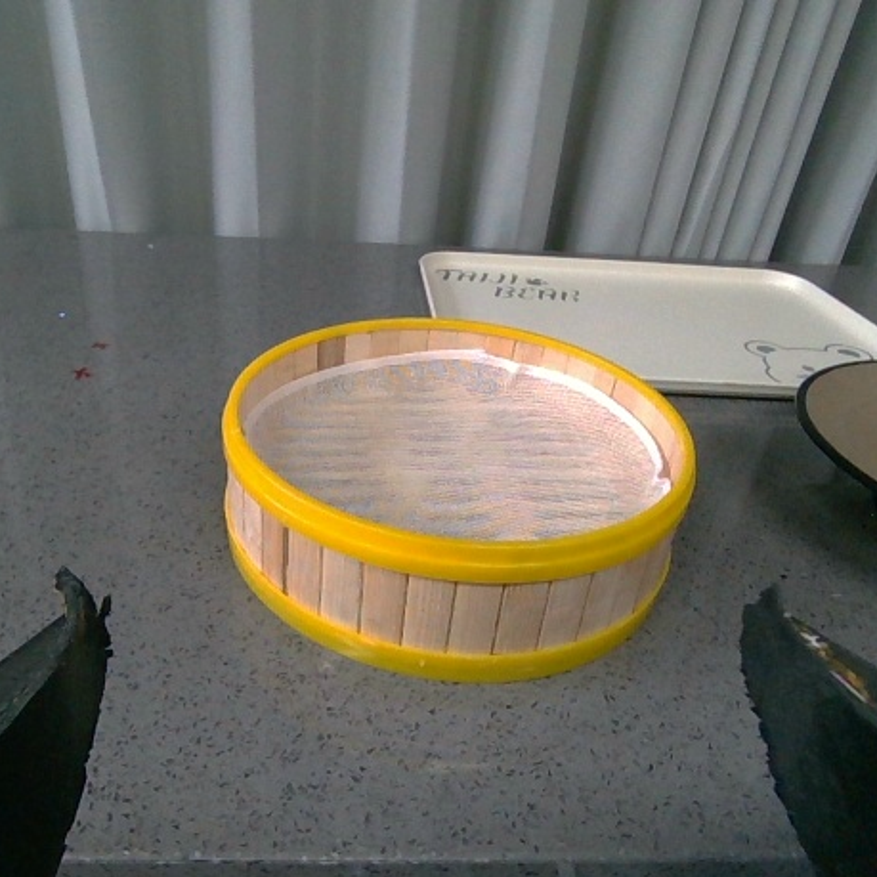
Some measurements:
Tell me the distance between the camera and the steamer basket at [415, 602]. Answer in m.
0.282 m.
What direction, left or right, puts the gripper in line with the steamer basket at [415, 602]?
Right.
